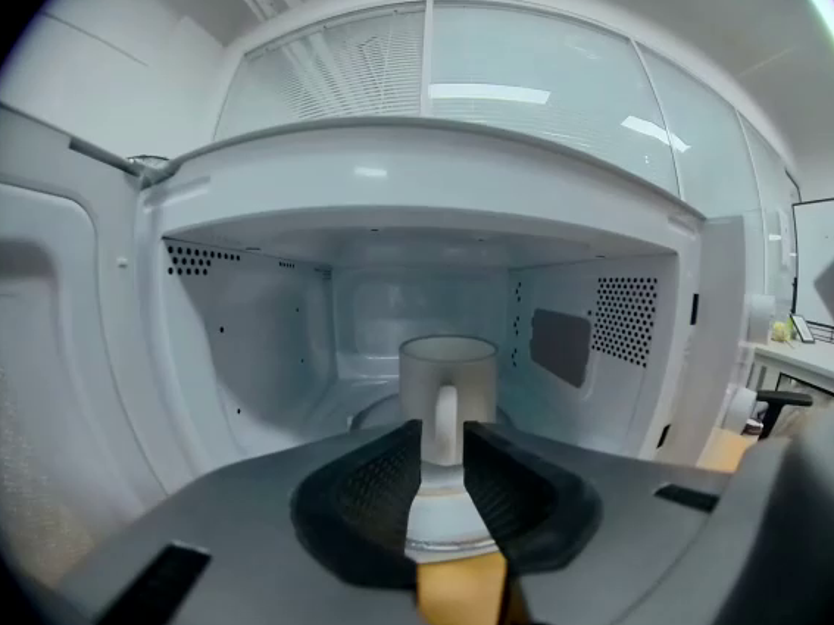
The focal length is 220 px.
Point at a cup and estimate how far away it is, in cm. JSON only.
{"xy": [447, 374], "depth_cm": 13.9}
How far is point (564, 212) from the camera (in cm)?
7.9
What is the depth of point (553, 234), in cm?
10.2
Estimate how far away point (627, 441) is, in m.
0.130
